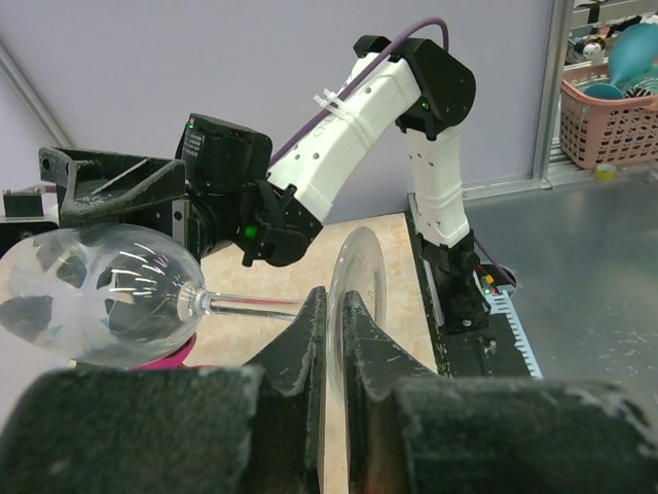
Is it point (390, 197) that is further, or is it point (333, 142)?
point (390, 197)

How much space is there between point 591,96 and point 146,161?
0.883 m

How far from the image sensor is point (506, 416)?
32 mm

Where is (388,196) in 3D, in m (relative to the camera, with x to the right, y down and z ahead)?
(0.131, -0.125, 0.978)

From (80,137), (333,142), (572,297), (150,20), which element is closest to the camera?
(333,142)

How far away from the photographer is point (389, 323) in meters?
0.710

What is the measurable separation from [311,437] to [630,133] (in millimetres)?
1006

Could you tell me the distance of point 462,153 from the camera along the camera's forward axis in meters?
0.893

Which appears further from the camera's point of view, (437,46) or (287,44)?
(287,44)

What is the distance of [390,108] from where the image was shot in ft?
1.348

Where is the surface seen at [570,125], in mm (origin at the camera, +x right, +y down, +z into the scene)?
(522, -271, 880)

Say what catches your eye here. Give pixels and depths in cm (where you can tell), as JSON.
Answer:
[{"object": "bowl", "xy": [98, 293]}, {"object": "pink basket", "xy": [612, 98], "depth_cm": 78.7}]

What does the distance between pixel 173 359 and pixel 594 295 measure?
647 mm

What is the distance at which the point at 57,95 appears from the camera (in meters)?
0.807

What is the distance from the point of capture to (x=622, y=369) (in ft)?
1.841

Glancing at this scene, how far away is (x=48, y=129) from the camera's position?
831mm

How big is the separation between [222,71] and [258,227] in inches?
21.60

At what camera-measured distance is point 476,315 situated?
663 mm
